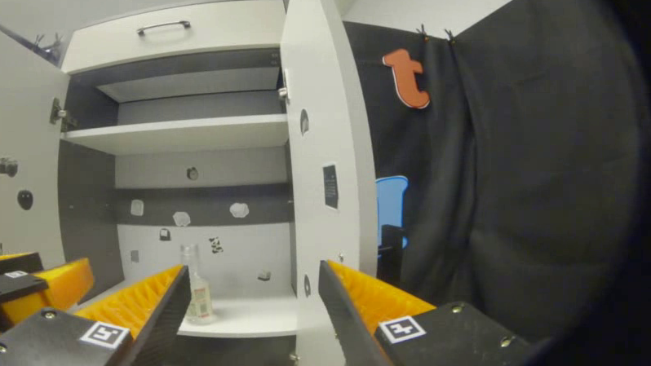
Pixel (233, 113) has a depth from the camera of 660 millimetres.
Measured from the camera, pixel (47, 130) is 260 millimetres away.
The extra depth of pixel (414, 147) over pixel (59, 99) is 592 millimetres.
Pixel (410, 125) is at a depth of 874 millimetres.
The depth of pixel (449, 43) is 983 millimetres.
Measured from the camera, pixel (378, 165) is 834 millimetres away.
